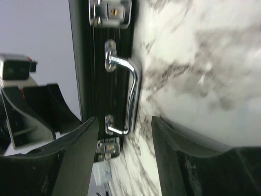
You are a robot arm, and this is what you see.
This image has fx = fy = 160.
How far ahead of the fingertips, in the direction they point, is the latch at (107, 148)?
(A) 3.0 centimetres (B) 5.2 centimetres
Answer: A
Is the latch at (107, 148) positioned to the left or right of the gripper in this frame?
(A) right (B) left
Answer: B
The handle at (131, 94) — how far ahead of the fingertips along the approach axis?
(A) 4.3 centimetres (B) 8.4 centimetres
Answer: A
